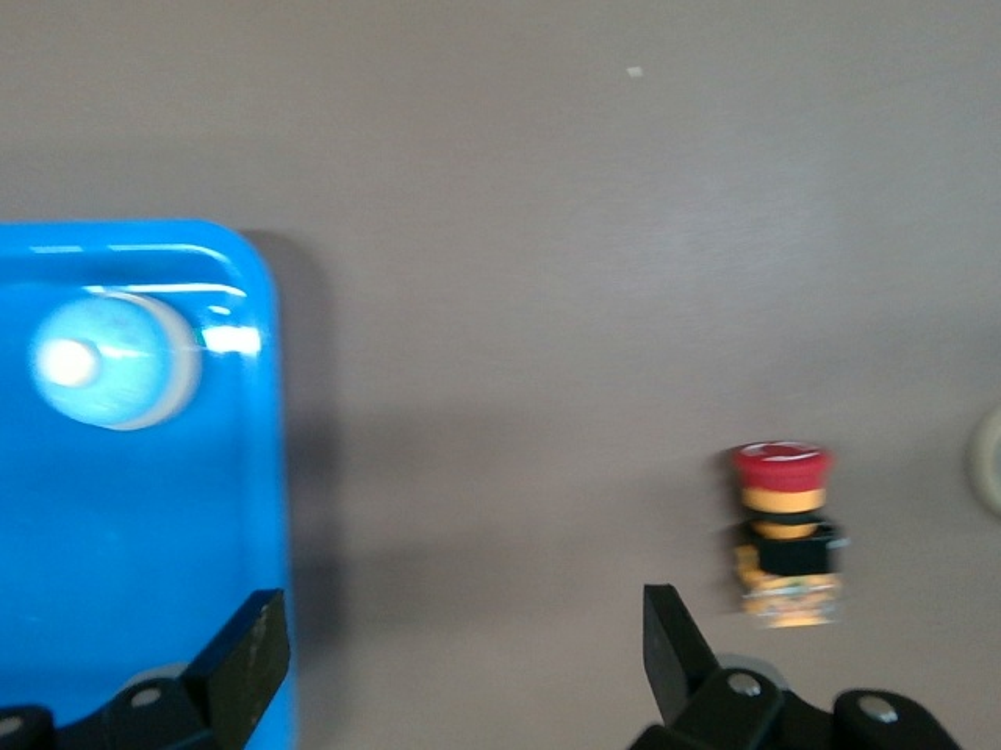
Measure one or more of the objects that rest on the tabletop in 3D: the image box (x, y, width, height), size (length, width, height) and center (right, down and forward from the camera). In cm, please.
1. red emergency stop button: [735, 441, 97, 51], [3.6, 1.8, 3.1], [12.5, 4.0, 27.1] cm

